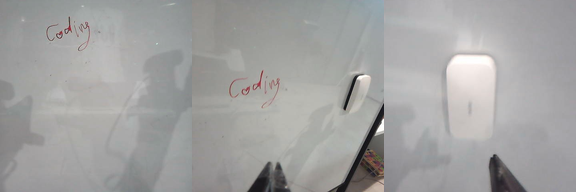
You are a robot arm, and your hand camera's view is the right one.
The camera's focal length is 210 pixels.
In the direction the fingers point, how far is the eraser @ (471, 96) ahead of the jaws?
(A) 10.9 inches (B) 6.3 inches
Answer: B
how much do we shift the wrist sideways to center the fingers on the eraser @ (471, 96)
(A) right 1.1 inches (B) left 1.1 inches
Answer: A
